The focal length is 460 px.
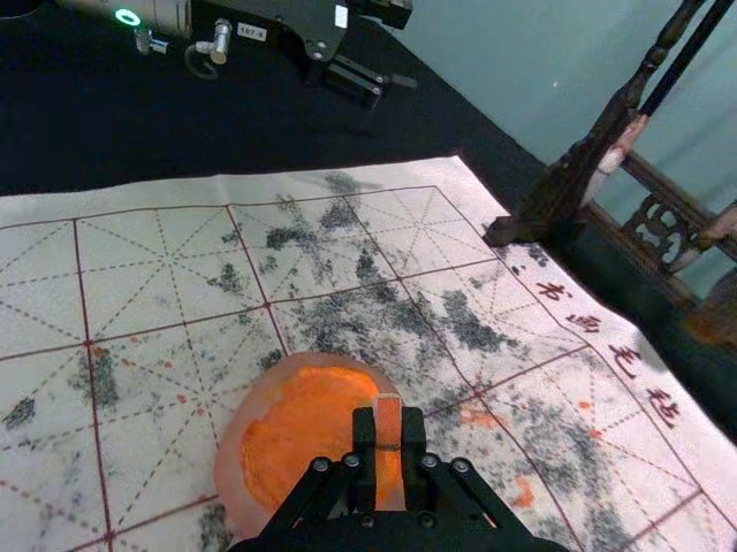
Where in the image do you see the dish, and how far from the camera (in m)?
(302, 431), 0.219 m

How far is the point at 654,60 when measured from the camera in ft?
0.95

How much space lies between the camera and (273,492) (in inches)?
7.66

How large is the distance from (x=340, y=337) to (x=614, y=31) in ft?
1.29

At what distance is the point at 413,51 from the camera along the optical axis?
676 millimetres

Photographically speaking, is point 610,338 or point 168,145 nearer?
point 610,338

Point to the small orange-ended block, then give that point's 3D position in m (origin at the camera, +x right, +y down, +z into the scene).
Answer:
(387, 405), at (0.008, 0.046, 0.160)

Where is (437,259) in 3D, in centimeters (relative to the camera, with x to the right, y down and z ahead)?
(5.6, -1.3, 35.5)

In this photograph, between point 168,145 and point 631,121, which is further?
point 168,145

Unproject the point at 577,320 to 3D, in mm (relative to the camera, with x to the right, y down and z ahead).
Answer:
(158, 33, 338)

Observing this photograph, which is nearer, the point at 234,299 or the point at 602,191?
the point at 234,299

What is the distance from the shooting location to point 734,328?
25.4cm

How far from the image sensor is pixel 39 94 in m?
0.38

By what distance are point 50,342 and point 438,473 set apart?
0.21 metres

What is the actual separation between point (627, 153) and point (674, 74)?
55 millimetres

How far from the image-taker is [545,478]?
0.786 ft

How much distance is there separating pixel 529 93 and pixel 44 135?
0.48 metres

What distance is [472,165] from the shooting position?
0.47m

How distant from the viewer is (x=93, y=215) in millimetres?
302
